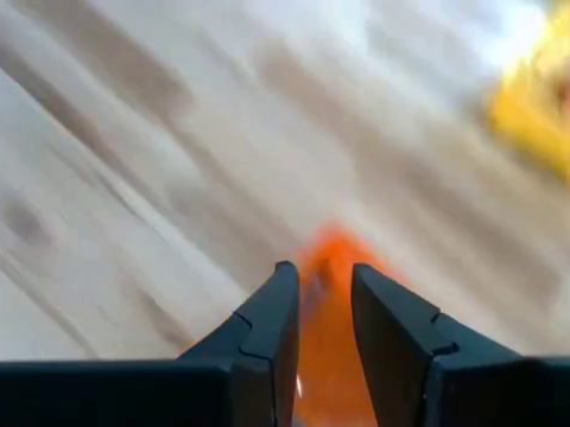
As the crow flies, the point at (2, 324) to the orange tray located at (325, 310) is 20.4 cm.
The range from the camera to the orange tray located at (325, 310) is 25.7 cm.
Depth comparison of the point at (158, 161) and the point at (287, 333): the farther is the point at (158, 161).
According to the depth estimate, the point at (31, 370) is 3.5 cm from the camera.
